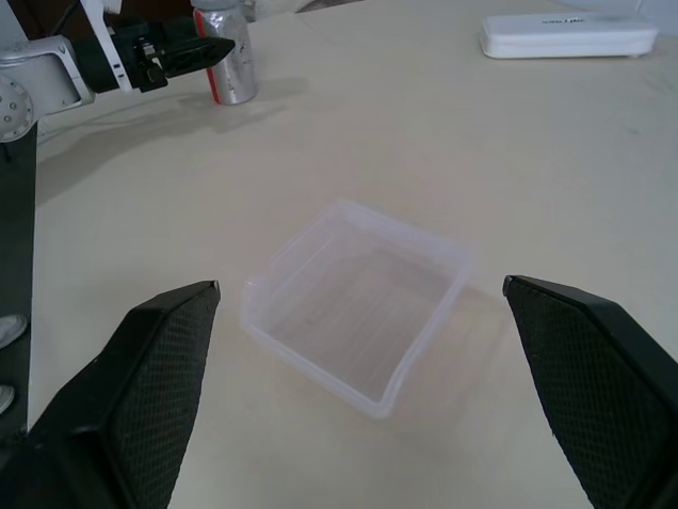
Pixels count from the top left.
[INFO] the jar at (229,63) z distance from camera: 45 cm
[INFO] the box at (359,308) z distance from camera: 27 cm
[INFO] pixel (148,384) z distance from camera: 6 cm
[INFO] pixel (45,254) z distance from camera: 33 cm
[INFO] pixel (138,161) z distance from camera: 40 cm
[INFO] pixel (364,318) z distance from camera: 27 cm
